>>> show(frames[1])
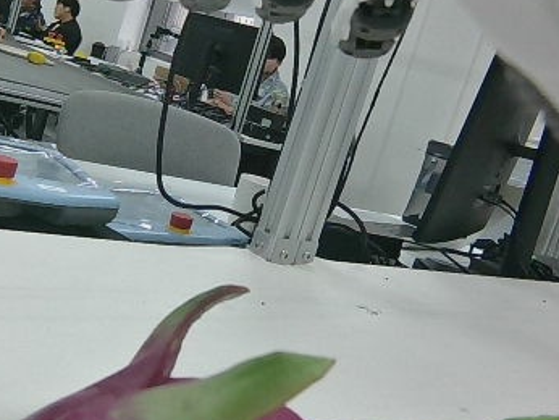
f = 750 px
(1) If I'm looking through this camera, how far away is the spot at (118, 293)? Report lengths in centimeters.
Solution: 51.4 cm.
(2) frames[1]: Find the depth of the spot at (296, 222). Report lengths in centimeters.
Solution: 73.3 cm.
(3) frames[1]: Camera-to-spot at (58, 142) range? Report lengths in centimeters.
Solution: 139.3 cm.
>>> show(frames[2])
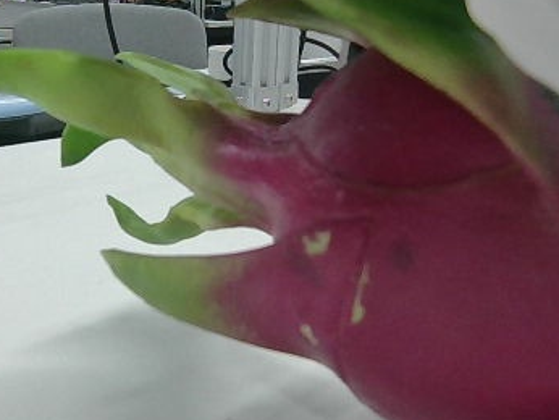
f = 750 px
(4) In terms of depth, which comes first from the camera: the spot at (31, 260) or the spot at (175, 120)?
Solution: The spot at (175, 120).
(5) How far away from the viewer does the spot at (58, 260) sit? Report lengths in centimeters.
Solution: 35.4 cm.
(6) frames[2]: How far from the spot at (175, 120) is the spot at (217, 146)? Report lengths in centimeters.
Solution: 1.2 cm.
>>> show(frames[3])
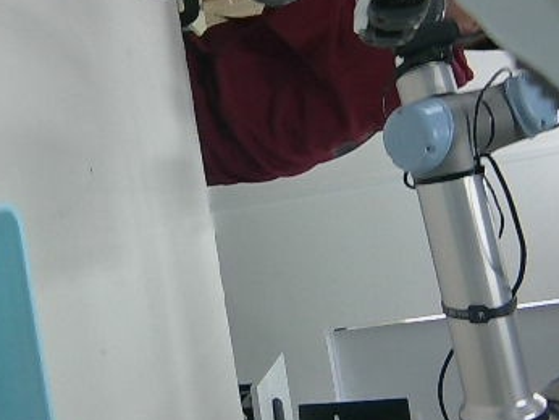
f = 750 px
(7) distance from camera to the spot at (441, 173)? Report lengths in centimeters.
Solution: 85.9 cm.
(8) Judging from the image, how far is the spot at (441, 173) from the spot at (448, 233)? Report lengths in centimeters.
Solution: 6.8 cm.
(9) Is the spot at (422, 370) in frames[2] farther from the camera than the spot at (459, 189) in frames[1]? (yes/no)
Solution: No.
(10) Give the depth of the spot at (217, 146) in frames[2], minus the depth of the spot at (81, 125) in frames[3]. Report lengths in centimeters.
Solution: -61.8 cm.
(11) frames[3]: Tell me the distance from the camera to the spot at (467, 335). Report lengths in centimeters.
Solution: 86.0 cm.
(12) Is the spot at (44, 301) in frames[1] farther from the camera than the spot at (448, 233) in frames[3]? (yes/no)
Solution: No.
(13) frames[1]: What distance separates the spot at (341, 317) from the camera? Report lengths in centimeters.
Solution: 63.6 cm.
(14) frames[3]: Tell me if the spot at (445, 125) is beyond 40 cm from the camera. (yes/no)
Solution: Yes.
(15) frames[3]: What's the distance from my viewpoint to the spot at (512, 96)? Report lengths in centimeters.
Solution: 85.3 cm.
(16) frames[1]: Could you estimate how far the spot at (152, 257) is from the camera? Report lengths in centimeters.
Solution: 61.8 cm.
